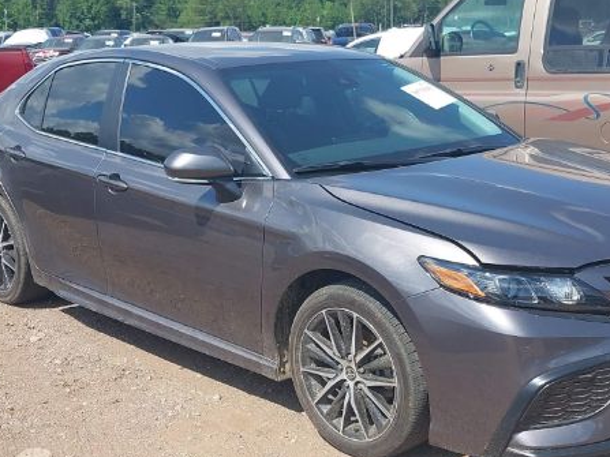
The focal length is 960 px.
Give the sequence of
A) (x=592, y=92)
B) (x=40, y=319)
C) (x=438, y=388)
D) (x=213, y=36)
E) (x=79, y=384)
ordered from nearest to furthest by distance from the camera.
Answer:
1. (x=438, y=388)
2. (x=79, y=384)
3. (x=40, y=319)
4. (x=592, y=92)
5. (x=213, y=36)

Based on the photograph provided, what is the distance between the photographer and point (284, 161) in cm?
420

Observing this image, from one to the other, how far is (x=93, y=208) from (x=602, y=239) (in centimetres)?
265

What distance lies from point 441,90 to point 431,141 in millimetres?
718

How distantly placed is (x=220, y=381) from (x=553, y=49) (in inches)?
195

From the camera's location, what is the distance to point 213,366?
5009mm

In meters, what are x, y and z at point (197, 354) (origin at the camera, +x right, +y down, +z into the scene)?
(-0.58, 0.68, 5.17)

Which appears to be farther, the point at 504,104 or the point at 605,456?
the point at 504,104

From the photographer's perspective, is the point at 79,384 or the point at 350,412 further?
the point at 79,384

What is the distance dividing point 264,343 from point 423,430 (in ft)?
2.85

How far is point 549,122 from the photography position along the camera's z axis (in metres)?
8.30

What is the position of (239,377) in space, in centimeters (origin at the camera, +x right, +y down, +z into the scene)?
(-33, 75, 484)

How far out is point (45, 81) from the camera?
579 centimetres

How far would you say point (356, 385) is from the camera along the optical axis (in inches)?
150

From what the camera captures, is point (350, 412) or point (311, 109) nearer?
point (350, 412)

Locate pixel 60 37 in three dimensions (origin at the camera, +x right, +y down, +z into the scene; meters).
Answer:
(-10.20, -7.98, 40.62)

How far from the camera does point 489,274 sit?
11.2 feet

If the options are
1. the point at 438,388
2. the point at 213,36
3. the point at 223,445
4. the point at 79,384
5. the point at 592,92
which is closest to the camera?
the point at 438,388

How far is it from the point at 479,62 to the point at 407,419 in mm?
5775

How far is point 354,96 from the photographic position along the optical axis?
4.79 m

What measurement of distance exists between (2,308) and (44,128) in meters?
1.31

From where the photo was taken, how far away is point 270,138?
14.1ft

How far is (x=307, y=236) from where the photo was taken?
3880mm
